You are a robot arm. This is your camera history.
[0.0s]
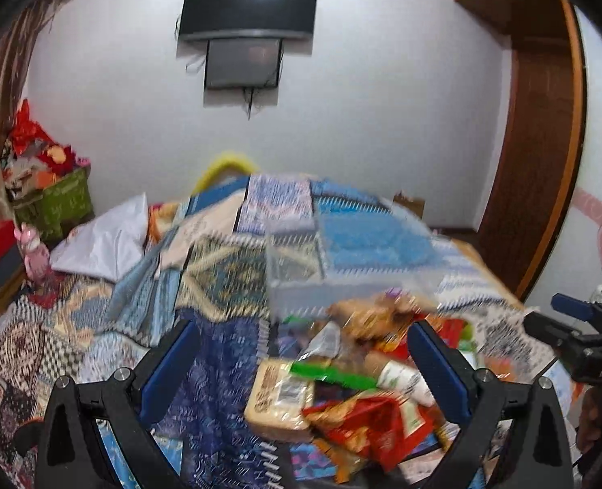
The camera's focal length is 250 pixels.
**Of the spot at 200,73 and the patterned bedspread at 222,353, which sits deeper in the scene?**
I'd go with the spot at 200,73.

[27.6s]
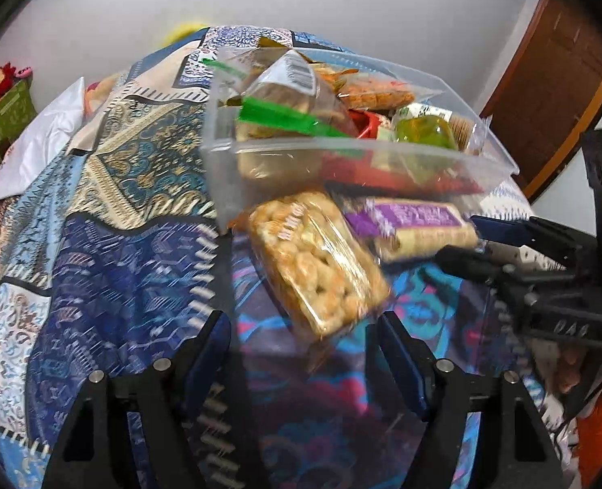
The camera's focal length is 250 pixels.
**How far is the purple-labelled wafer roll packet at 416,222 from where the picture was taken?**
Maybe 5.6 inches.

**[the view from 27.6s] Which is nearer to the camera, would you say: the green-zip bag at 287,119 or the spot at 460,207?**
The green-zip bag at 287,119.

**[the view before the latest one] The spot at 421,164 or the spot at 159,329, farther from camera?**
Looks like the spot at 421,164.

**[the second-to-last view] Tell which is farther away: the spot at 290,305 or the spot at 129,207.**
The spot at 129,207 is further away.

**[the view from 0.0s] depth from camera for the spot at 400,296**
Maybe 10.4 inches.

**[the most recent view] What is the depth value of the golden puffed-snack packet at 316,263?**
Close to 4.4 inches.

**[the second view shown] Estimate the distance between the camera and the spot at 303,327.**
The spot at 303,327 sits about 4.2 inches away.

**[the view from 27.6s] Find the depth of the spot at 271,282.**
I'd say 4.7 inches.

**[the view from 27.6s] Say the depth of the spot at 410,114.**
About 7.4 inches from the camera.

